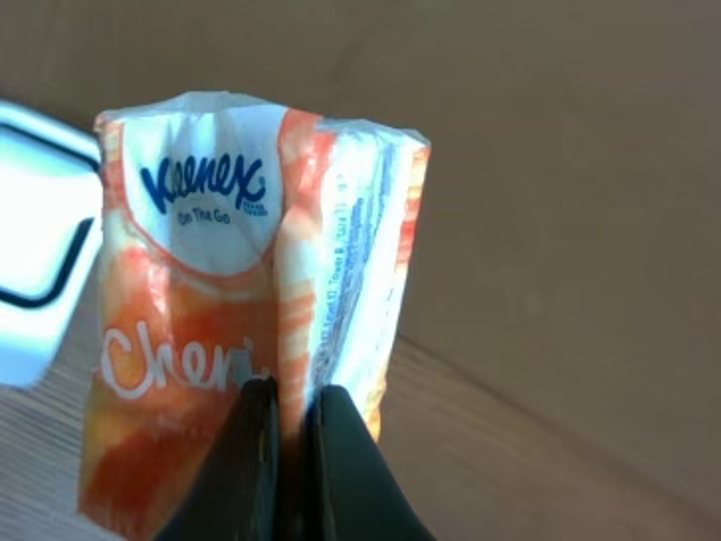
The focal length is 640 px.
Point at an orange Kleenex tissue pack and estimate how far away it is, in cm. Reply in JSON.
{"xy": [262, 193], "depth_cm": 9.6}
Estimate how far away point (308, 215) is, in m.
0.093
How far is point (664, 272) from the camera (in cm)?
34.3
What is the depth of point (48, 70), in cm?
40.9
